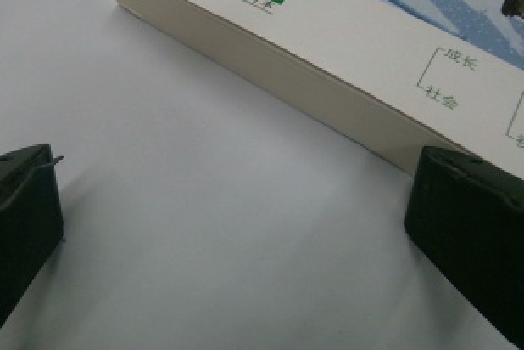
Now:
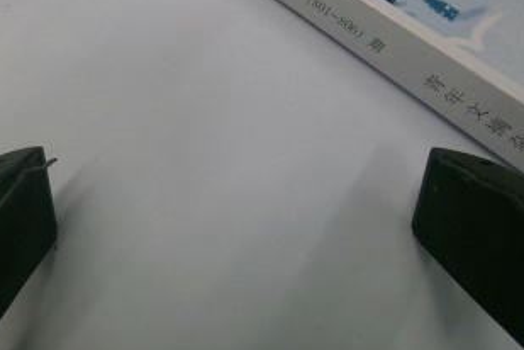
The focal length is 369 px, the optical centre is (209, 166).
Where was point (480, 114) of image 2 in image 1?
moved
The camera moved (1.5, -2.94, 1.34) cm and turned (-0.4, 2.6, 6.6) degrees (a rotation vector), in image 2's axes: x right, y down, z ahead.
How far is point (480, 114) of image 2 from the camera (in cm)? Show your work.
Same point in image 1: it moved, so can't triangulate
Estimated depth ≈ 9.8 cm
